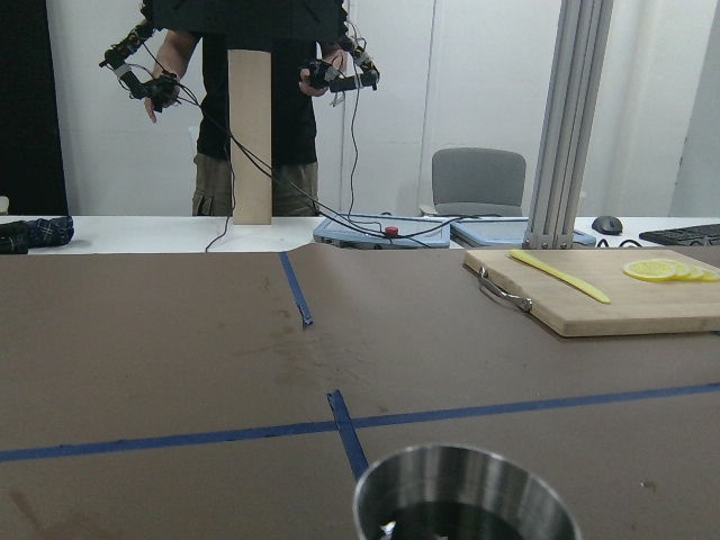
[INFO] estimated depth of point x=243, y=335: 45.8 cm
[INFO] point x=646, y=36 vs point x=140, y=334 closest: point x=140, y=334
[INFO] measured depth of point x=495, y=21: 258.8 cm
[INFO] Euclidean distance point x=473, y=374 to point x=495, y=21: 261.1 cm
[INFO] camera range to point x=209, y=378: 38.7 cm
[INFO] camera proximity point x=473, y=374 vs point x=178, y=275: point x=473, y=374
